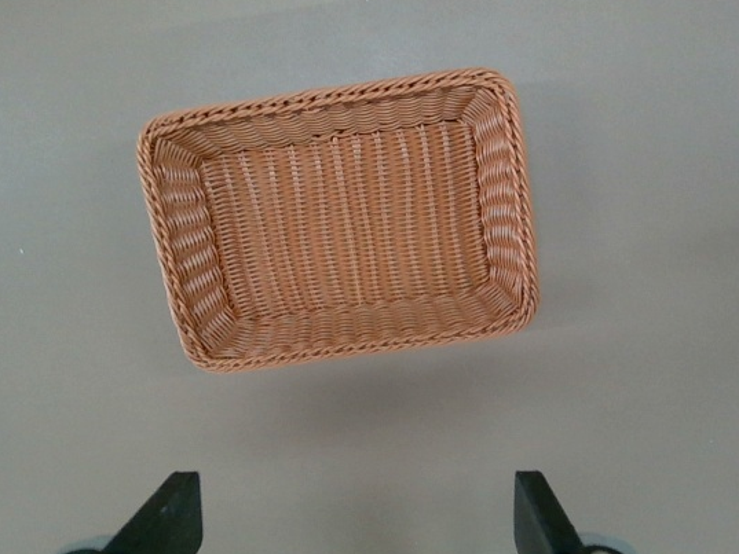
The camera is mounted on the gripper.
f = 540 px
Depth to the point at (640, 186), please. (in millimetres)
about 526 millimetres
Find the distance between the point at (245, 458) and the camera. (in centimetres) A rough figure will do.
about 60 centimetres
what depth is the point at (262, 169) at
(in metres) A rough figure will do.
about 0.53 metres
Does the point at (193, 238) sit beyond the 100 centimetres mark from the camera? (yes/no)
no
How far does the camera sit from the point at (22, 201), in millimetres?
about 551 millimetres
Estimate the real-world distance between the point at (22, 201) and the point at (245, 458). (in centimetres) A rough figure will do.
about 35 centimetres
